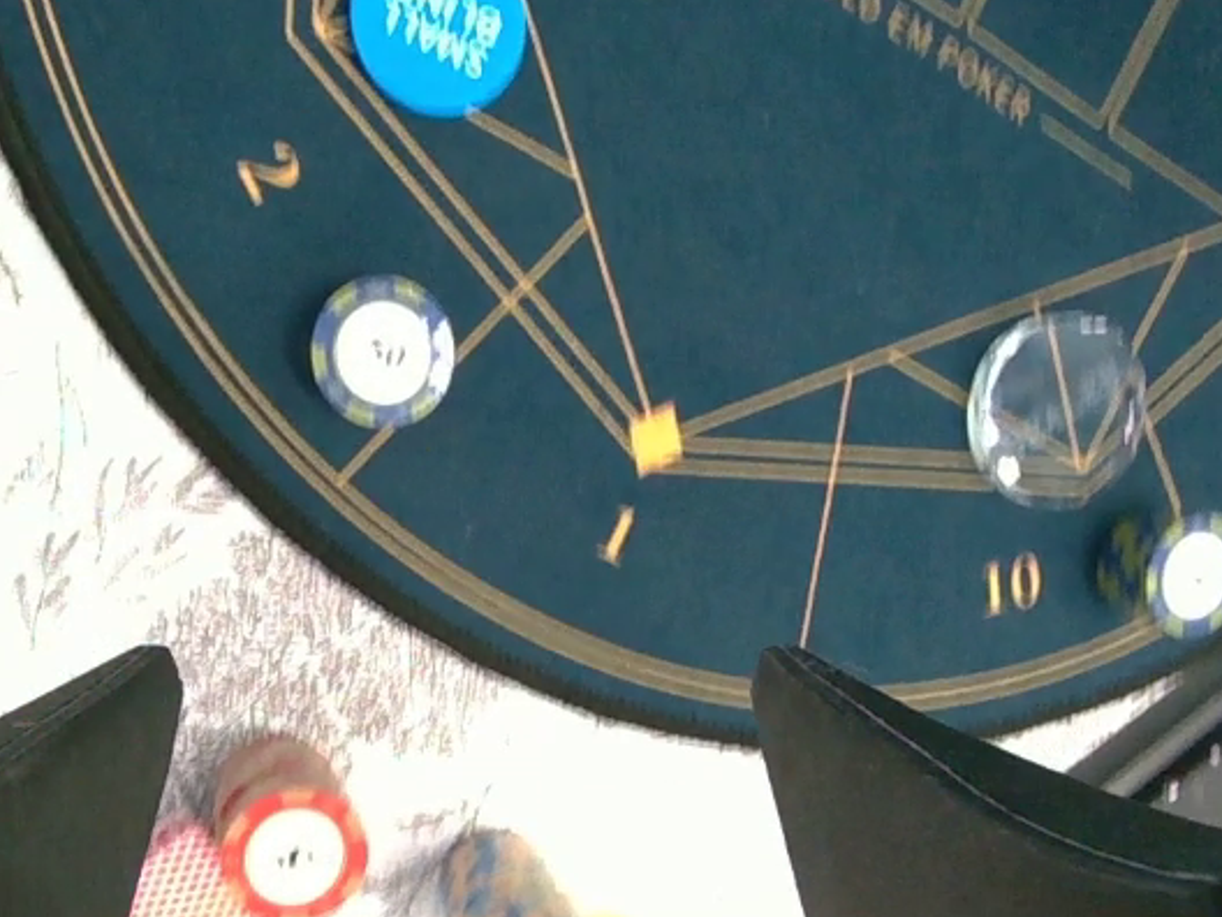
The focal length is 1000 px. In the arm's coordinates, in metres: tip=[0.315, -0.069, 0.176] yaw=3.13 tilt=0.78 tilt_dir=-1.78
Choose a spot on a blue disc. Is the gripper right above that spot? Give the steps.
Blue disc: at (436, 12)
Going straight down, the gripper lands at: (379, 532)
Error right in the image: about 0.016 m
Error up in the image: about 0.149 m
Image right, in the arm's axes = (cos(yaw), sin(yaw)) = (cos(3.13), sin(3.13)) = (-1.000, 0.012)
Image up, in the arm's axes = (-sin(yaw), cos(yaw)) = (-0.012, -1.000)
Move = error right * image right + error up * image up = 0.016 * (-1.000, 0.012) + 0.149 * (-0.012, -1.000) = (-0.018, -0.149) m
Goal = tip + move = (0.315, -0.069) + (-0.018, -0.149) = (0.297, -0.218) m
Length of the move = sqrt((-0.018)^2 + (-0.149)^2) = 0.150 m
Lined up (within 0.02 m)? 0.150 >= 0.02, so no
